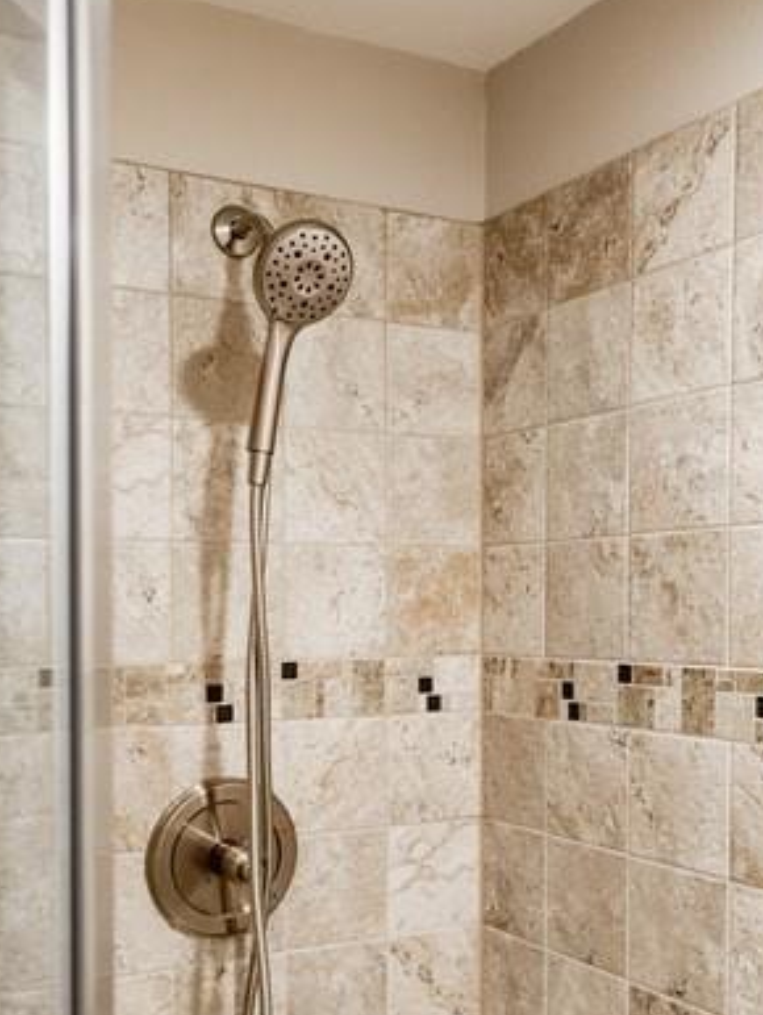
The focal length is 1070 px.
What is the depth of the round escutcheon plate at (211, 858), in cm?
141.5
